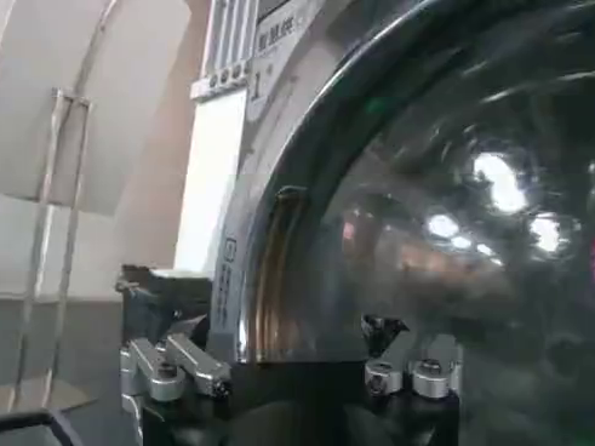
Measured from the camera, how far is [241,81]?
1831mm

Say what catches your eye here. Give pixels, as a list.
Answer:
- chrome ring [282,279]

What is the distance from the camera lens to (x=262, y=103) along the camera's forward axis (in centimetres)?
41.4

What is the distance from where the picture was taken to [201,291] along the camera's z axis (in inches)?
63.80

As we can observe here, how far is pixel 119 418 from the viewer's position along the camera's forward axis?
117.9 centimetres
